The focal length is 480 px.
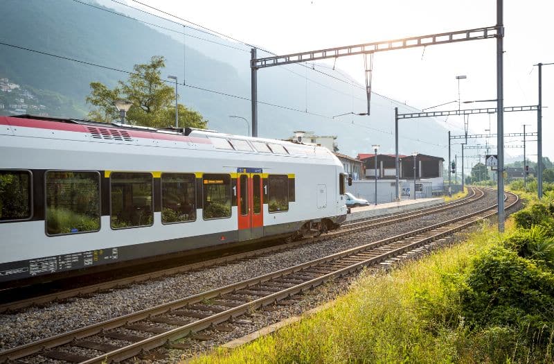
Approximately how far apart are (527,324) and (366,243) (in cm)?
1212

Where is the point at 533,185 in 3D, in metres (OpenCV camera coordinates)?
(35.95, 0.49, 66.88)

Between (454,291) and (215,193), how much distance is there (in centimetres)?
782

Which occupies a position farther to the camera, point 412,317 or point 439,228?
point 439,228

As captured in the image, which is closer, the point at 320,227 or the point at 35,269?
the point at 35,269

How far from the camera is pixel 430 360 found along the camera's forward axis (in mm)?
5453

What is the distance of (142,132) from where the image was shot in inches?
466

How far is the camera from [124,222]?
10898 millimetres

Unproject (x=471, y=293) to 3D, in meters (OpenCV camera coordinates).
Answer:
(2.89, 1.66, 7.11)

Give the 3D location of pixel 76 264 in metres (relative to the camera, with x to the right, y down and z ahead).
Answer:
(-4.12, 1.69, 9.81)

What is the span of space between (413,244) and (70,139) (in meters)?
12.3

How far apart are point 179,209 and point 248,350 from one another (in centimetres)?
676

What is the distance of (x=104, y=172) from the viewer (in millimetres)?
10531

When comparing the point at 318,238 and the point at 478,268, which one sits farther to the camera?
the point at 318,238

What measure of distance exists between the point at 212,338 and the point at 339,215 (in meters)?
13.4

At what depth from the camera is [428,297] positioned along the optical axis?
7.57 metres

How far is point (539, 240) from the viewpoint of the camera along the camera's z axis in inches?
322

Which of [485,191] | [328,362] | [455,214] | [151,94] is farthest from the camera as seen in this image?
[485,191]

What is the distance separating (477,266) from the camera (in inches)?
295

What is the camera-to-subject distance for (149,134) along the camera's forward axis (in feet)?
39.3

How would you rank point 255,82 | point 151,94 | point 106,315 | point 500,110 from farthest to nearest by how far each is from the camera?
point 151,94
point 255,82
point 500,110
point 106,315

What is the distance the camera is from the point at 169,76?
28.6 m

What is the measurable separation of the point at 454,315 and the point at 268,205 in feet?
30.3
